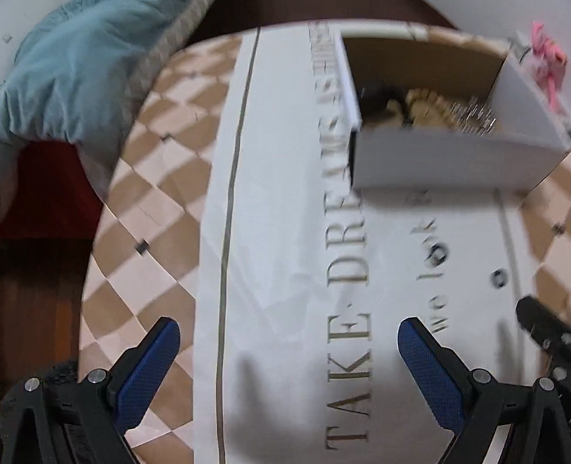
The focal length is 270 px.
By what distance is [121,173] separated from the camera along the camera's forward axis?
9.96 inches

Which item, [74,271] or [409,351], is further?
[74,271]

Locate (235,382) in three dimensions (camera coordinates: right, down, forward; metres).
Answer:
(-0.034, 0.102, 0.159)

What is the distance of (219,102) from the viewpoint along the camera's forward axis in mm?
263

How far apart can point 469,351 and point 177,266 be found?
8.93 inches

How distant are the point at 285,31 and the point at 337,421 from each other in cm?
44.8

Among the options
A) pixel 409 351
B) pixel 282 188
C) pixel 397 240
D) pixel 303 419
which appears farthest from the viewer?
pixel 282 188

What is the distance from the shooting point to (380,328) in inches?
6.23

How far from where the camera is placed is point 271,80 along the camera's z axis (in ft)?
0.866

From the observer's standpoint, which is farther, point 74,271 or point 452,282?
point 74,271

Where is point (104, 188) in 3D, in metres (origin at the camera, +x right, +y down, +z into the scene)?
(-0.291, -0.072, 0.358)

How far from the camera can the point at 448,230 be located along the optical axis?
173 mm

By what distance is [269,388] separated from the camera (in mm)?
155

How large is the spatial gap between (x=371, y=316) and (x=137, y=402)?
0.143 meters

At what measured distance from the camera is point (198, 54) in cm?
32.3

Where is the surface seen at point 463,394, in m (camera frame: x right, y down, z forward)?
(0.053, 0.048, 0.055)

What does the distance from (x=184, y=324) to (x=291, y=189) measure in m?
0.131

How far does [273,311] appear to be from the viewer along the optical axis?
0.174 meters

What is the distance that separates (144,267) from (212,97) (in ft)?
0.650

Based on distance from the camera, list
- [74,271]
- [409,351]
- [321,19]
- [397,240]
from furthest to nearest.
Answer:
[321,19] > [74,271] > [397,240] > [409,351]

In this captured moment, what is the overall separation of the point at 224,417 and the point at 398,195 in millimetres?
206

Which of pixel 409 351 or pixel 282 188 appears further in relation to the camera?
pixel 282 188

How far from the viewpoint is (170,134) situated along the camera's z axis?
0.258 metres
